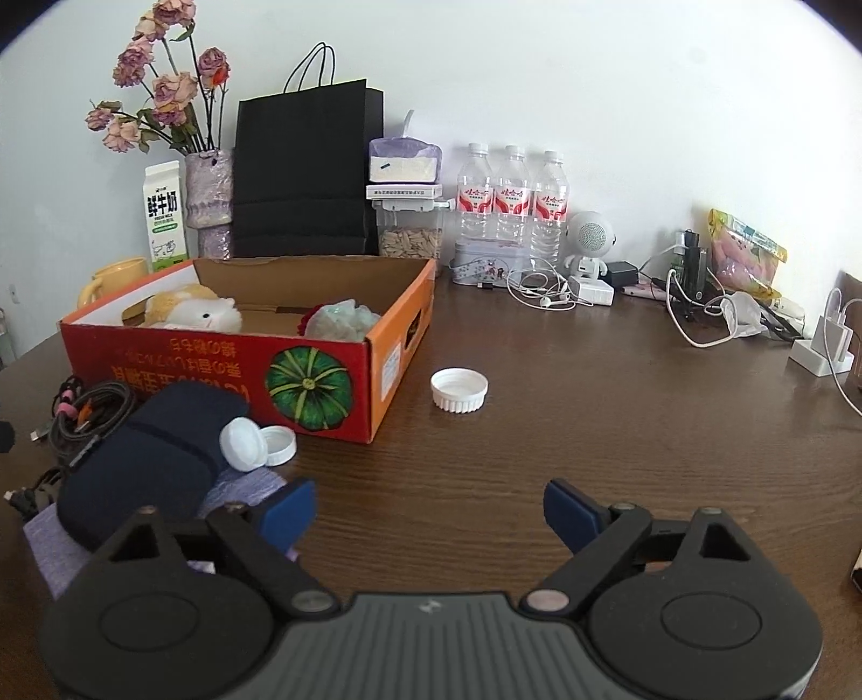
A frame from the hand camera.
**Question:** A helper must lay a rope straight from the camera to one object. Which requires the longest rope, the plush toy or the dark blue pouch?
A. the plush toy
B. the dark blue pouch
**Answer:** A

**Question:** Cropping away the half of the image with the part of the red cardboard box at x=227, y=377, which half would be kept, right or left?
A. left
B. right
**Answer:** B

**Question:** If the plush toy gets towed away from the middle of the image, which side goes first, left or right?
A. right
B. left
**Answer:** B

